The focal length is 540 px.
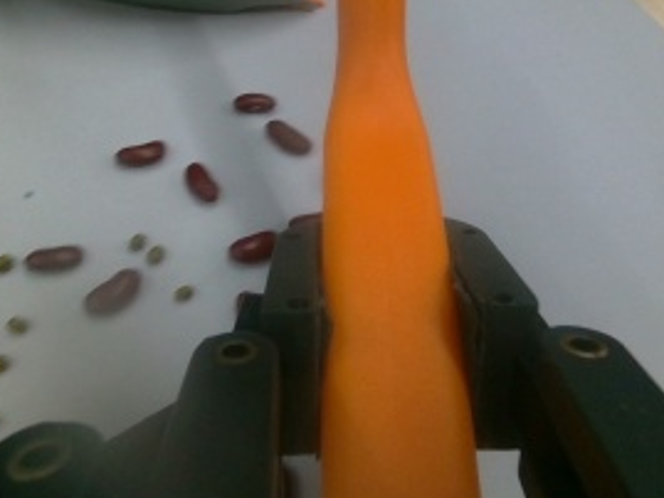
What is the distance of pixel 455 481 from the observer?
0.070m

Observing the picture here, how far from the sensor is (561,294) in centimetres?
17.4

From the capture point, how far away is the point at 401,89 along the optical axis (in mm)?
92

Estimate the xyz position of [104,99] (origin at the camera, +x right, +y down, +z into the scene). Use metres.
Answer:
(-0.080, -0.053, 0.185)

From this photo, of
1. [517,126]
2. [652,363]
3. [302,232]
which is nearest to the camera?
[302,232]

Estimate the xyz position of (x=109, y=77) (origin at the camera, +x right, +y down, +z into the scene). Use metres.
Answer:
(-0.081, -0.062, 0.191)

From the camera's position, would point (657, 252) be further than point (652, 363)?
Yes

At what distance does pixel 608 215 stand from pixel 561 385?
154 mm

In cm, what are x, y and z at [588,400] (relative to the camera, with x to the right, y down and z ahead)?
(2.9, 1.7, 6.0)

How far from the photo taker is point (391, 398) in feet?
0.246

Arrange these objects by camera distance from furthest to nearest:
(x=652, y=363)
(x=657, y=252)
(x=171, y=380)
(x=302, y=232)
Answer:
(x=657, y=252) > (x=652, y=363) > (x=171, y=380) > (x=302, y=232)

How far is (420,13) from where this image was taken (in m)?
0.243

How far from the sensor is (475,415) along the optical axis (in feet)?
0.262

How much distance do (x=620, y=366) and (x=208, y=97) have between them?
0.548 ft

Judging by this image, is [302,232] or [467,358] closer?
[467,358]

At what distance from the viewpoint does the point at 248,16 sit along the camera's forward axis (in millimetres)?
222

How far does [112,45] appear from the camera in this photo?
20.0 cm

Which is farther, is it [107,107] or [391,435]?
[107,107]

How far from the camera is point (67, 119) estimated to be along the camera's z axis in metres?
0.178

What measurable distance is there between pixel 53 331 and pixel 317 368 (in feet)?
0.314

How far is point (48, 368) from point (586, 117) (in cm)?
21.7

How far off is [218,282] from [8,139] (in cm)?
8.6

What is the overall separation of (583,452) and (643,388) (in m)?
0.012
